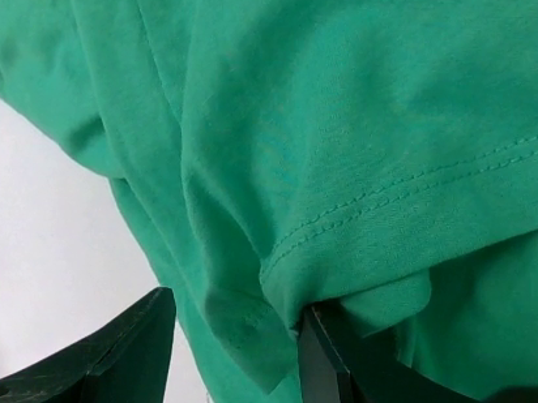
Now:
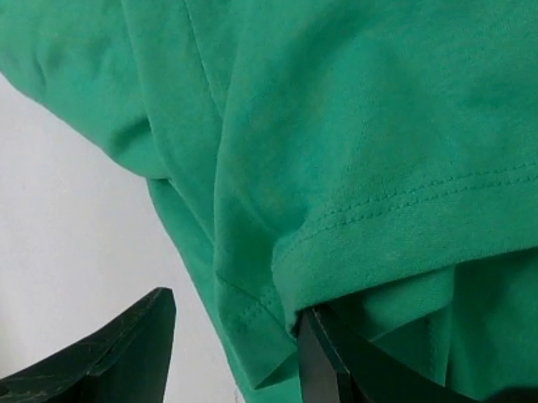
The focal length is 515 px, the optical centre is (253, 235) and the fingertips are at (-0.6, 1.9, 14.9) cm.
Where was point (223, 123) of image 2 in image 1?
[181, 124]
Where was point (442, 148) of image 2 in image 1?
[408, 139]
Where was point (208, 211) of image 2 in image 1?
[164, 214]
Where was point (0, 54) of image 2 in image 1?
out of view
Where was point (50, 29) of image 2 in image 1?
[0, 21]
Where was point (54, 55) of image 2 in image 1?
[7, 48]
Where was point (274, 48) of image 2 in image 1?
[228, 43]
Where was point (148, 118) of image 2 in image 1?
[101, 117]
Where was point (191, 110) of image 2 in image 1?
[144, 110]
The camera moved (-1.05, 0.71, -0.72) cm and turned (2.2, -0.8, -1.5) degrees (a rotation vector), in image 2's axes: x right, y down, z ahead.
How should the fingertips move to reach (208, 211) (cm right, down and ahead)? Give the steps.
Match in image 1: (164, 214)
Lens distortion: small
With the camera's turn undone = (164, 214) rotated by (-2.2, 0.8, 1.5) degrees = (172, 232)
Shift in x = 172 - 208 = -36 px
Pixels from centre = 172 - 253 = -81 px
Depth = (focal length × move right - pixels from centre × move ahead) / shift = (515 × (-1.05) - (-81) × (-0.72)) / (-36) = (-540.75 - 58.32) / (-36) = -599.07 / (-36) = 16.6 cm
Right of the camera = (x - centre x) × depth / focal length = (208 - 253) × 16.6 / 515 = -1.5 cm
Down from the camera = (y - centre y) × depth / focal length = (211 - 235) × 16.6 / 515 = -0.8 cm
From the fingertips = (right, down, depth) - fingertips = (-1.5, -0.8, 16.6) - (-0.6, 1.9, 14.9) = (-0.9, -2.7, 1.7) cm
Between the fingers? no
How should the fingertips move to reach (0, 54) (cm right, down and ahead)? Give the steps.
Match in image 1: out of view, so can't triangulate
Depth by eye ≈ 25.8 cm
Right of the camera ≈ -12.8 cm
Down from the camera ≈ -9.2 cm
From the fingertips = (right, down, depth) - fingertips = (-12.8, -9.2, 25.8) - (-0.6, 1.9, 14.9) = (-12.2, -11.1, 10.9) cm
Between the fingers? no
